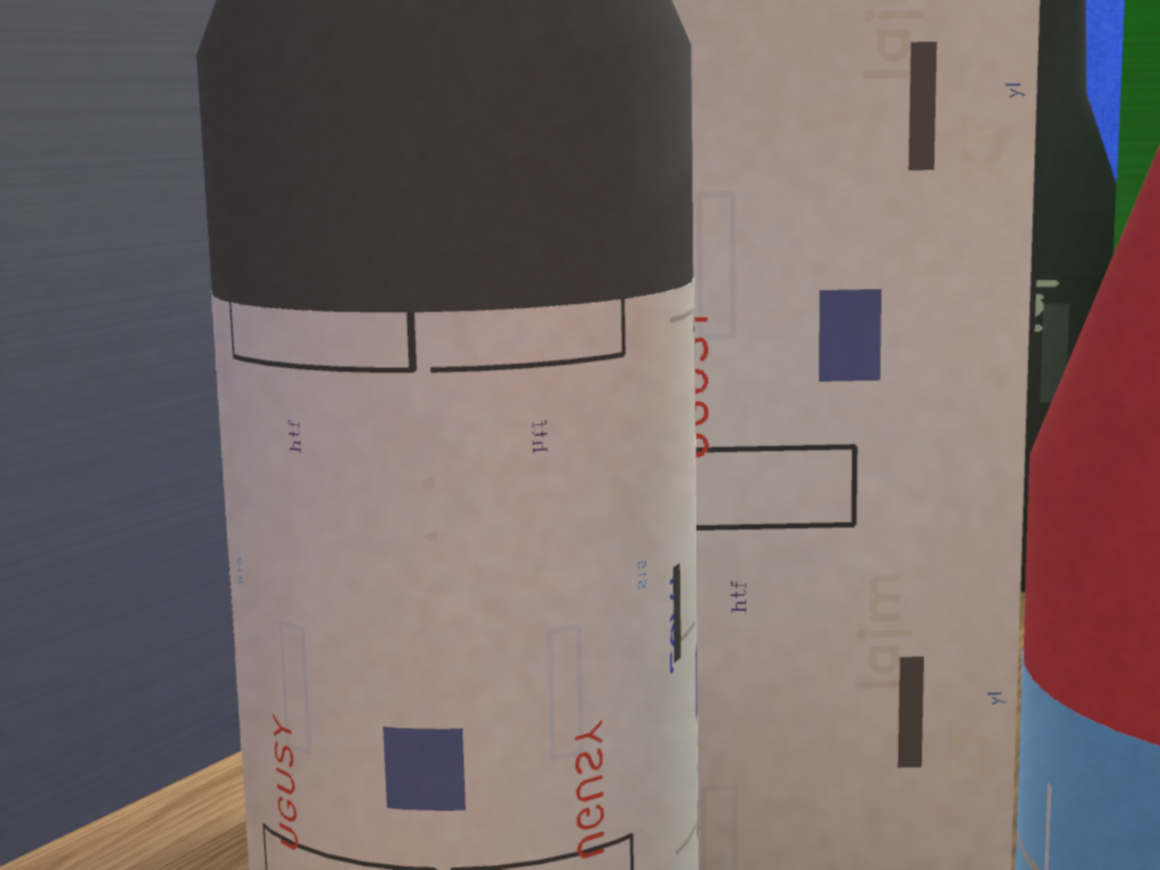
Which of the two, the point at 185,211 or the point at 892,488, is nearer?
the point at 892,488

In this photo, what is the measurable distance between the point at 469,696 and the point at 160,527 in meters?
0.52

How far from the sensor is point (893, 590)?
35.9 centimetres

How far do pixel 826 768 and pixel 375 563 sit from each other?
16.7 cm

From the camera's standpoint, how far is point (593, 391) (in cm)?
23.4

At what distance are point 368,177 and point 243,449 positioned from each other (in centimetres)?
4.8

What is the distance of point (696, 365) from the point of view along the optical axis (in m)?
0.35

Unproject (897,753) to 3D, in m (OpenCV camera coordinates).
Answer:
(0.071, 0.071, 0.366)

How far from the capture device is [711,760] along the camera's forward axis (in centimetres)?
36.6

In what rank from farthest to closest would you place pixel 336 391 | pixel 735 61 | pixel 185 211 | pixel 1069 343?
pixel 185 211 → pixel 1069 343 → pixel 735 61 → pixel 336 391

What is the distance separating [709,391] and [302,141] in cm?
14.4

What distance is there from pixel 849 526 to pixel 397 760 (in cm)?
14.7

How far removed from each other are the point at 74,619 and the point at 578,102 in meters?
0.53

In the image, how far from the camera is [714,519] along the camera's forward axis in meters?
0.35

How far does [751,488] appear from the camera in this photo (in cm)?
35.4

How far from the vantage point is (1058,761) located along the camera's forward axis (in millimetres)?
174

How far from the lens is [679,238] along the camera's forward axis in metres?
0.25

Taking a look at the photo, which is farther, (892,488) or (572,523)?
(892,488)

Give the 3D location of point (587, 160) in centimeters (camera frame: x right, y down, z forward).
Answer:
(0.1, -3.8, 22.8)

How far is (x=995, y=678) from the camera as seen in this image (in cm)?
36.3

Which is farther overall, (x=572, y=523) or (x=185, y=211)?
(x=185, y=211)

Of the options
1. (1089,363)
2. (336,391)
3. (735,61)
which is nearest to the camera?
(1089,363)

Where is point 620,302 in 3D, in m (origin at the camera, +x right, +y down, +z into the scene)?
(0.006, -0.019, 0.235)
